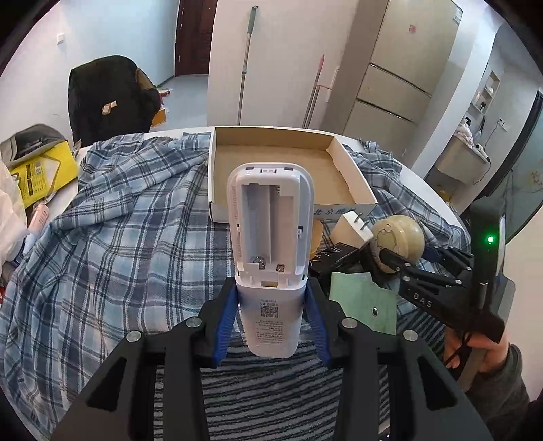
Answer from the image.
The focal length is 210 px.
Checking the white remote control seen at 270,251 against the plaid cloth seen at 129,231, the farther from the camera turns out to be the plaid cloth.
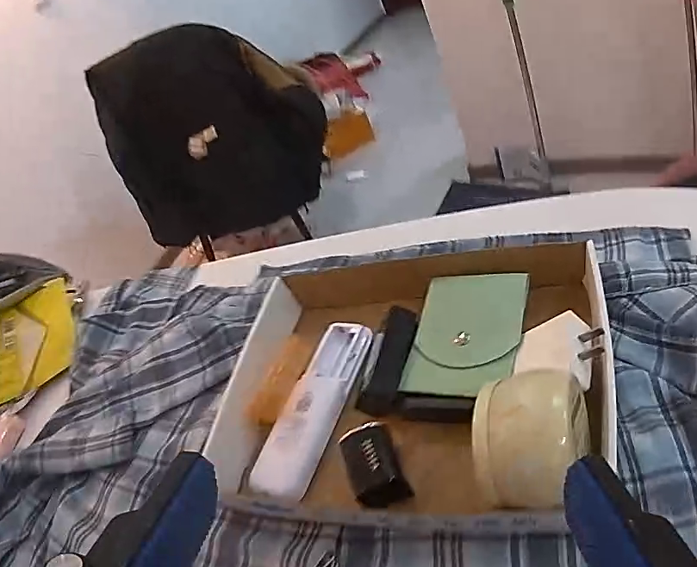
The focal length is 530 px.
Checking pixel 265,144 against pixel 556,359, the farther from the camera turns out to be pixel 265,144.
